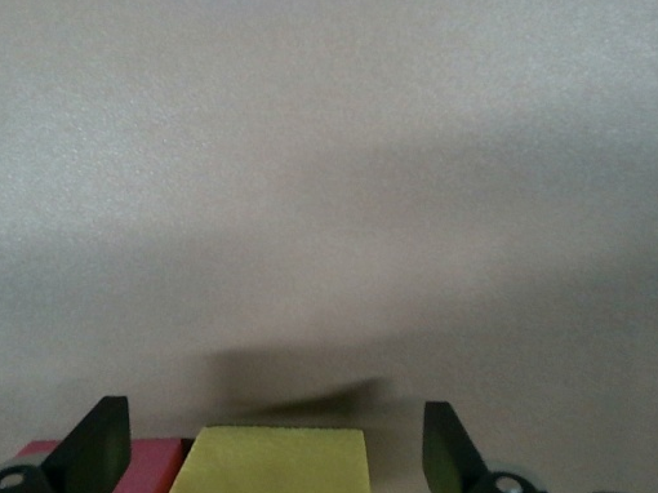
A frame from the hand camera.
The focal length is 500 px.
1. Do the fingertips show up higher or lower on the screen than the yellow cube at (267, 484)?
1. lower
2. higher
2. higher
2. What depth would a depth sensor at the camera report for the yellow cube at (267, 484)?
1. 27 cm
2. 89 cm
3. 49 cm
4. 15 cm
4. 15 cm
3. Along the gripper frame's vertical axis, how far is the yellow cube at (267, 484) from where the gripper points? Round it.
1 cm down
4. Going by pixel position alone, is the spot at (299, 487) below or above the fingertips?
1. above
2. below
2. below
